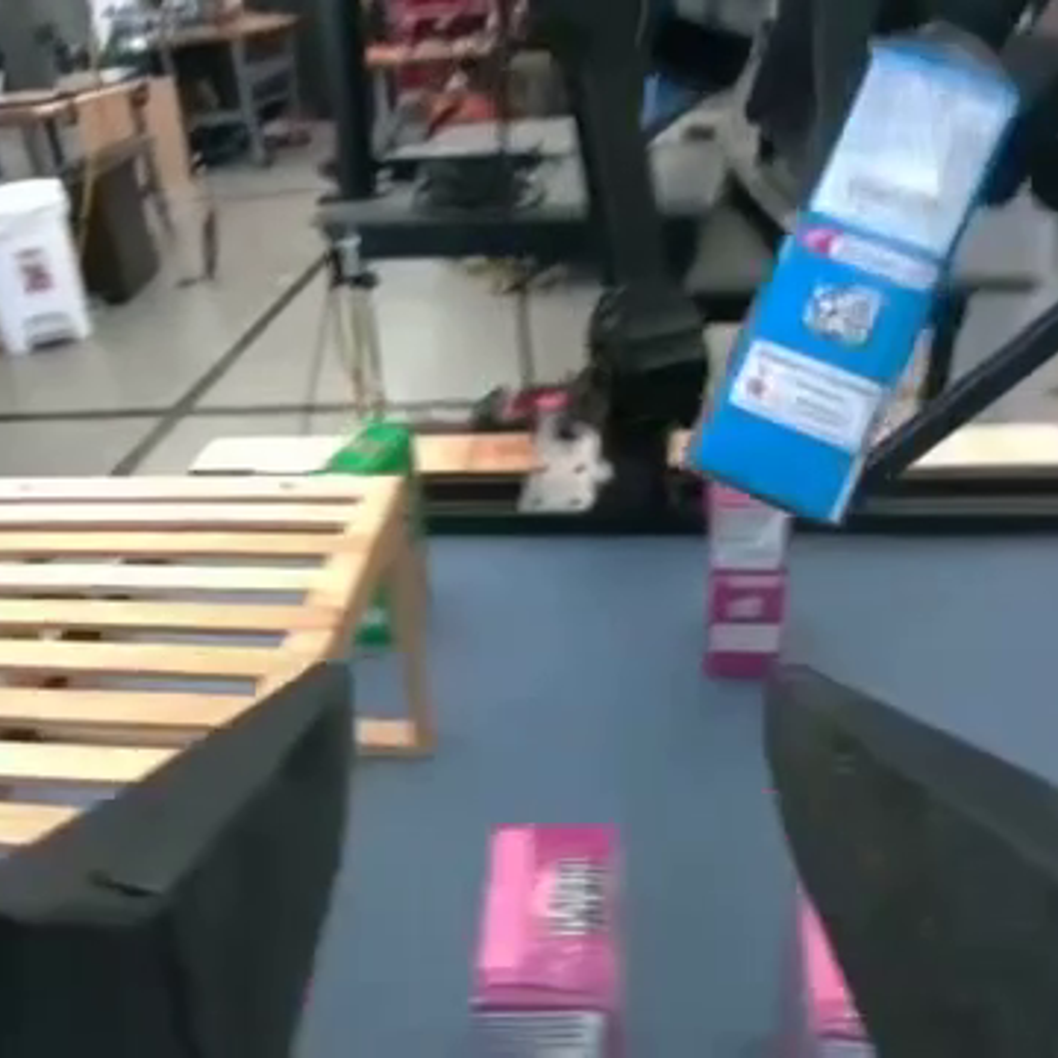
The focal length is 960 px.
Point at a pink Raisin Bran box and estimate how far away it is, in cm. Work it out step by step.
Pixel: (548, 997)
Opposite edges: (483, 941), (615, 941)
Span in the image = 615 − 483 = 132 px
True span ≈ 4.0 cm
Depth = focal length × true span ÷ span in the image = 960 × 4.0 ÷ 132 = 29.1 cm
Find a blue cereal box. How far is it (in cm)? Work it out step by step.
Pixel: (841, 307)
Opposite edges: (786, 242), (929, 305)
Span in the image = √((929 − 786)² + (305 − 242)²) = 156 px
True span ≈ 3.9 cm
Depth = focal length × true span ÷ span in the image = 960 × 3.9 ÷ 156 = 24.0 cm
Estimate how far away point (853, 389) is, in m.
0.241
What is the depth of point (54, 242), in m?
3.739
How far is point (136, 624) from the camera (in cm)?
37.3
